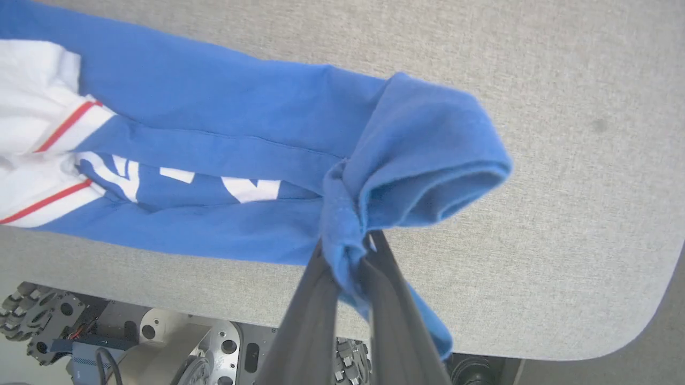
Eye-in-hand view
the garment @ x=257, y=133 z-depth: 7.2 inches
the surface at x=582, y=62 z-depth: 7.5 inches
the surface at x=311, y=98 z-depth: 6.9 inches
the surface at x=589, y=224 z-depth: 8.4 inches
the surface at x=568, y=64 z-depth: 7.5 inches
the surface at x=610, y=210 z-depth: 8.4 inches
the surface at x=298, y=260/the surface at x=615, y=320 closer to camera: the surface at x=298, y=260
